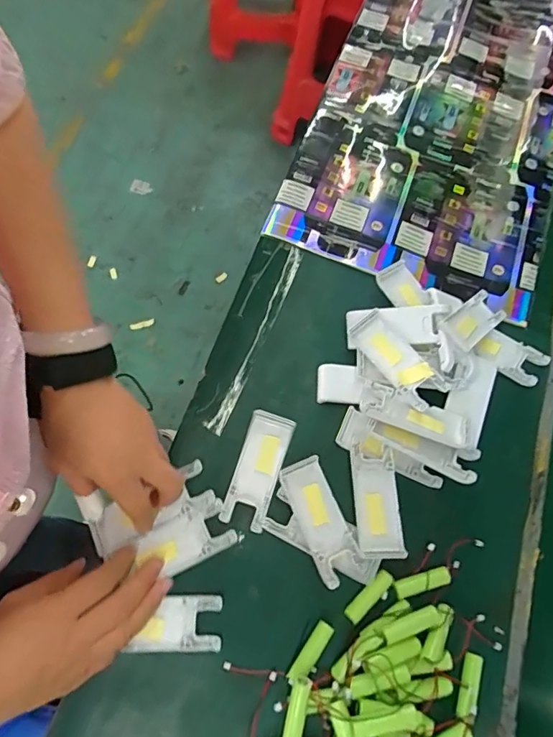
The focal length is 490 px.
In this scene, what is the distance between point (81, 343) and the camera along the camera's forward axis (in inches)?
13.97

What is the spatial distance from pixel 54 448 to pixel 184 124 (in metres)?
1.671

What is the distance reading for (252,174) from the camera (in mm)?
1573

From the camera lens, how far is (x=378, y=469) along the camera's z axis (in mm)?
456

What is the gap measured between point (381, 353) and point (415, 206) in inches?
8.49

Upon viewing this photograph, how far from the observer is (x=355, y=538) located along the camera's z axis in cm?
43.3

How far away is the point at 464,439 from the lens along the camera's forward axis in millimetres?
454

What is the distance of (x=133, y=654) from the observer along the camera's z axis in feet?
1.293

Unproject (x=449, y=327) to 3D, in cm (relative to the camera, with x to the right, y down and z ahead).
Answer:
(16.8, -4.0, 47.6)

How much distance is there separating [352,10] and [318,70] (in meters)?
0.199

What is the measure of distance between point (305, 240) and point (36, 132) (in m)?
0.304

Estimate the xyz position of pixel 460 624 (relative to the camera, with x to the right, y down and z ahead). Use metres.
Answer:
(0.157, 0.218, 0.417)

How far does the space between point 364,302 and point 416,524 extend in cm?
22.8

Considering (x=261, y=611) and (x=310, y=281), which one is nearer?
(x=261, y=611)

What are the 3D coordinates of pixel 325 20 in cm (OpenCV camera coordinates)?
(12.9, -91.4, 128.7)

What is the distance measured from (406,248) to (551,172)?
22.6cm

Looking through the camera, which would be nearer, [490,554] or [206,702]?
[206,702]

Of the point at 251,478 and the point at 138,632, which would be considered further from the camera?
the point at 251,478

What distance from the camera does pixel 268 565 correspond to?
16.98 inches

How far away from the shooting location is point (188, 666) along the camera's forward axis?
0.395 metres

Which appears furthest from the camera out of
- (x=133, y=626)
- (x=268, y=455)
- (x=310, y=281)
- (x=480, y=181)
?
(x=480, y=181)

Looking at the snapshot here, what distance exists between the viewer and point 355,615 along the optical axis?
0.411 metres

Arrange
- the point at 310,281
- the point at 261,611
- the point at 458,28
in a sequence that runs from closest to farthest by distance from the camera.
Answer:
1. the point at 261,611
2. the point at 310,281
3. the point at 458,28
